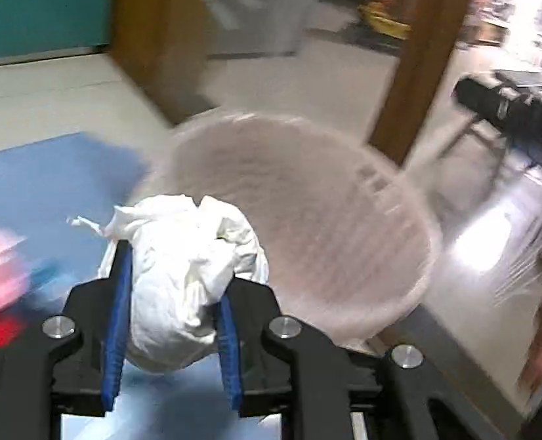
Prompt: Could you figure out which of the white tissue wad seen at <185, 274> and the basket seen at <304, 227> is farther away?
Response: the basket

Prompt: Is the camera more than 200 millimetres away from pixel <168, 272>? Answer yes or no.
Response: no

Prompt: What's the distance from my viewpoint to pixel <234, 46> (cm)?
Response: 93.0 centimetres

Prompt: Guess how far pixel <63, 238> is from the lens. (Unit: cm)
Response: 31.1 centimetres

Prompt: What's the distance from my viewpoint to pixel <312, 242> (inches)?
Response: 20.6 inches

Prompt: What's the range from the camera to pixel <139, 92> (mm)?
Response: 1364 millimetres

